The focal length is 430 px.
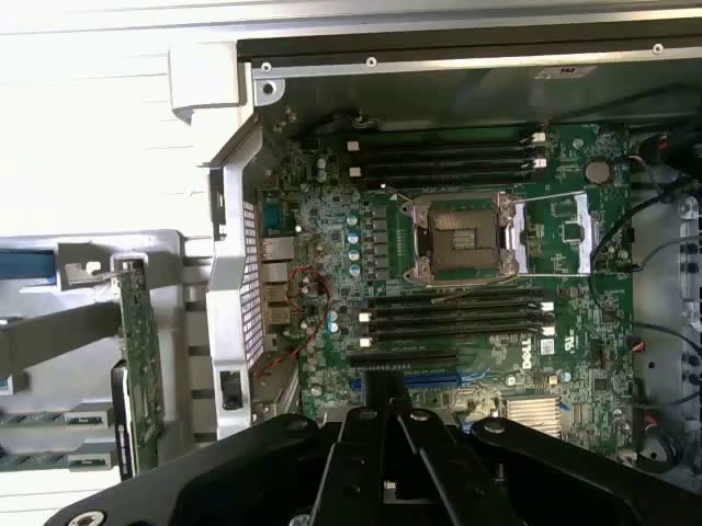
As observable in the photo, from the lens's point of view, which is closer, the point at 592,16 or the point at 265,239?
the point at 265,239

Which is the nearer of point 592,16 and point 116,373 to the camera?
point 116,373

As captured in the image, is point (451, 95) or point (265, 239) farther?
point (265, 239)

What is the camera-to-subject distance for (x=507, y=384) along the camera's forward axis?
14.34 inches

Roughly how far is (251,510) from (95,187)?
14.62 inches

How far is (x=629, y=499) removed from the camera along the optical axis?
77 mm

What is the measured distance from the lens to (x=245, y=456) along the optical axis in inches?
3.59

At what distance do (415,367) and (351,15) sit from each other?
0.31m

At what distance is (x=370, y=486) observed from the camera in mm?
79

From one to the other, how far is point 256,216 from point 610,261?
29.2cm

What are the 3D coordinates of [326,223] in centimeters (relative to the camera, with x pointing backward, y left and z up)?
(-35.9, 2.0, 3.7)

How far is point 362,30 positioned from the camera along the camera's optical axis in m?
0.36

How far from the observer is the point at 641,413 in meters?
0.36

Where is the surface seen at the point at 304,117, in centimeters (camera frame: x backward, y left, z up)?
(-29.9, 3.2, 10.4)

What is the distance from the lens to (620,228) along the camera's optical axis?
1.164 ft

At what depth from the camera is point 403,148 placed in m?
0.35

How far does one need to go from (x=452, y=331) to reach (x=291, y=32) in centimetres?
28.9

